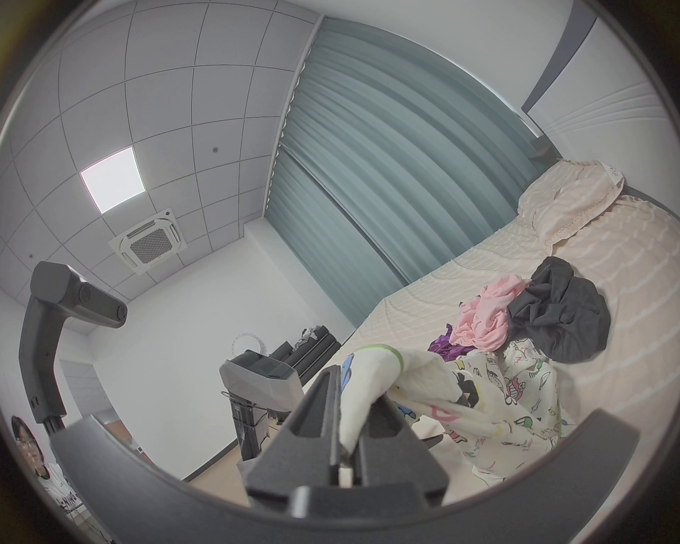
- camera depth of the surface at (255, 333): 2.9 m
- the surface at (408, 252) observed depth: 1.8 m
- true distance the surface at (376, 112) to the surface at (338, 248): 1.7 m
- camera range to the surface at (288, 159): 2.3 m
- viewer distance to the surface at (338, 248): 2.5 m
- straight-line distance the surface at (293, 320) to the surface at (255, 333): 0.7 m
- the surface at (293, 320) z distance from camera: 3.2 m
